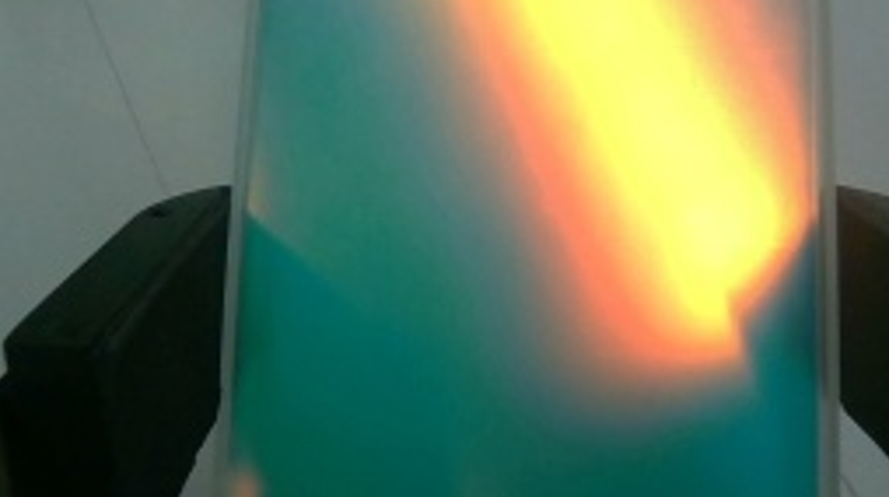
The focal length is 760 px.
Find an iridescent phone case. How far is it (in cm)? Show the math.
Pixel: (530, 386)
Edge pixels: (239, 196), (827, 196)
Apparent size = 827 − 239 = 588 px
Real size ≈ 6.4 cm
Distance = focal length × real size / apparent size = 760 × 6.4 / 588 = 8.3 cm
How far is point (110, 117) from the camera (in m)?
0.174
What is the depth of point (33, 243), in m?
0.165
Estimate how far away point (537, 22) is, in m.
0.085
